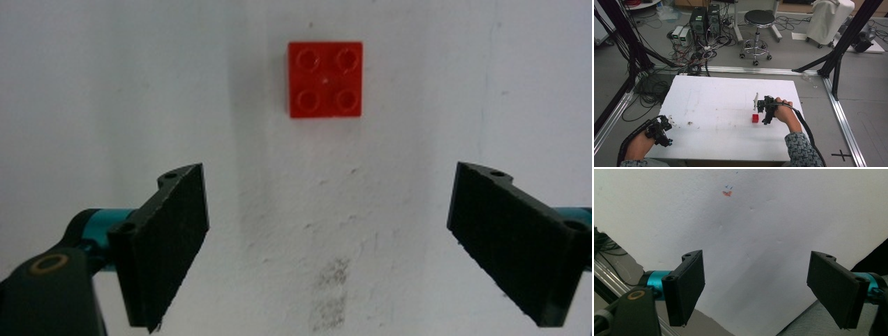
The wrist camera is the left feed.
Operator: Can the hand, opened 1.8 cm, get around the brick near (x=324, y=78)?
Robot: no
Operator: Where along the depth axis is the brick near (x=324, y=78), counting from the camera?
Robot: ~0.131 m
